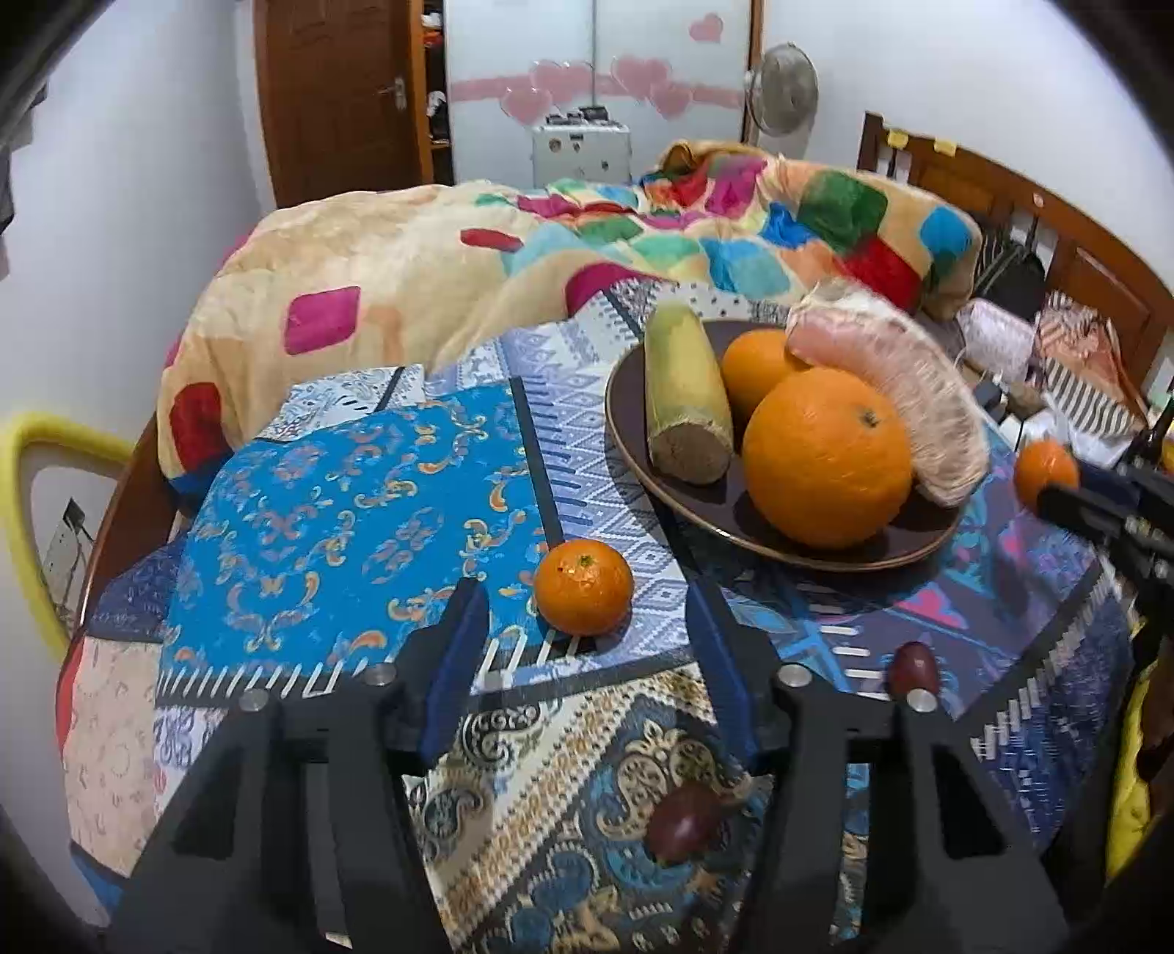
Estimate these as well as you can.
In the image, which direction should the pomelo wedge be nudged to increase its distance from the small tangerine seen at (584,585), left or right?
right
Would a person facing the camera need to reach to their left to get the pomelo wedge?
yes
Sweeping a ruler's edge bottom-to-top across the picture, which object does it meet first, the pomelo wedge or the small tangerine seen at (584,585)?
the small tangerine
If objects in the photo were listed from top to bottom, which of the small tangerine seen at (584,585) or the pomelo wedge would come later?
the small tangerine
